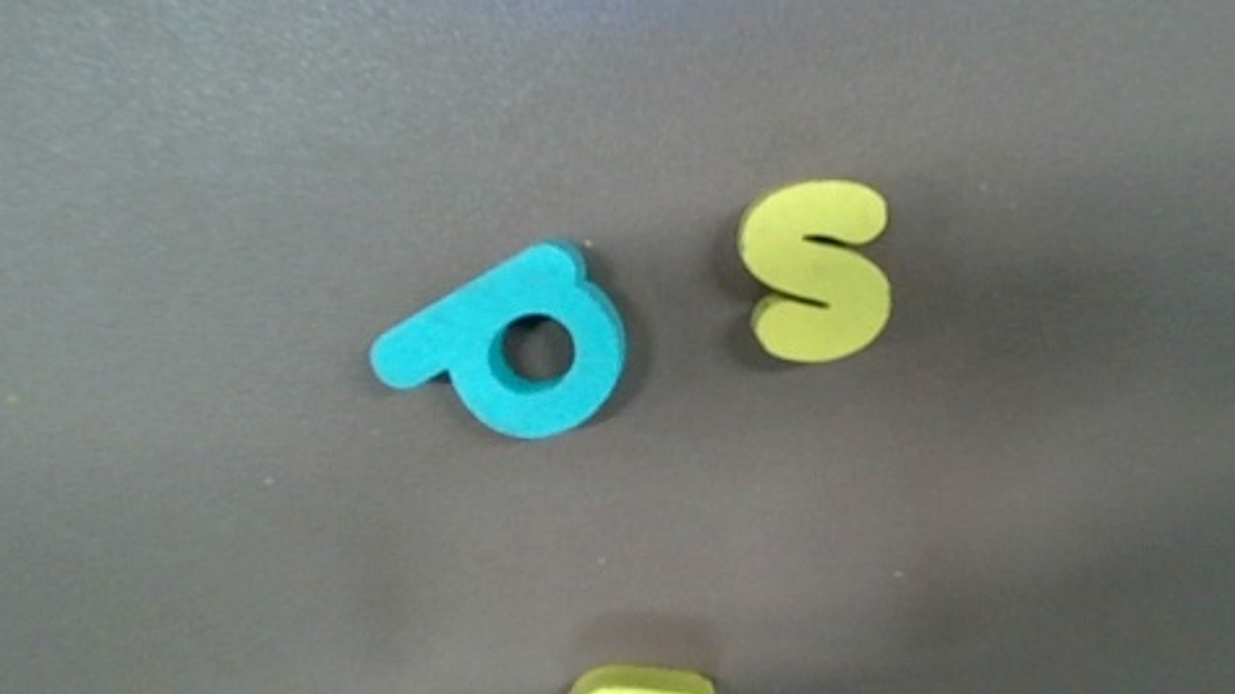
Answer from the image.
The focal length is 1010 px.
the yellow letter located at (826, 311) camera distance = 14 cm.
